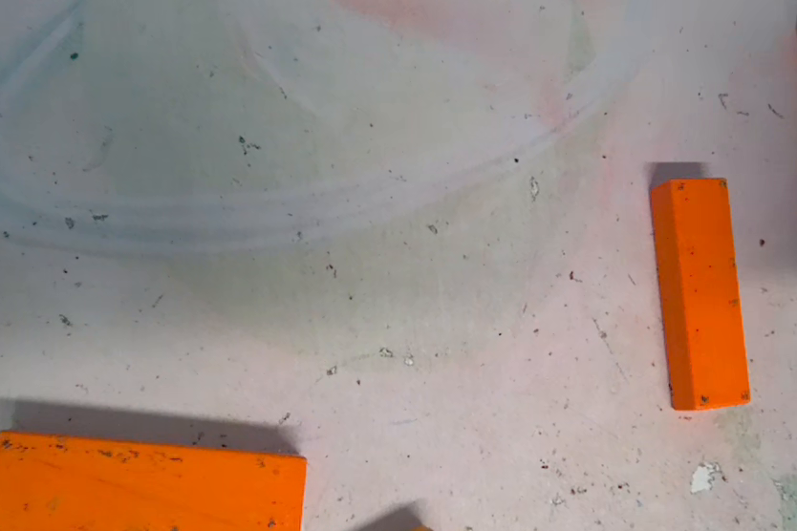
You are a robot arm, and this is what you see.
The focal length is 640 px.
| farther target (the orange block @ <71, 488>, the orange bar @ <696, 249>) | orange bar |
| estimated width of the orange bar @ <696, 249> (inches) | 1.3 |
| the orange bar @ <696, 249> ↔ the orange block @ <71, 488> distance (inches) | 9.4 |
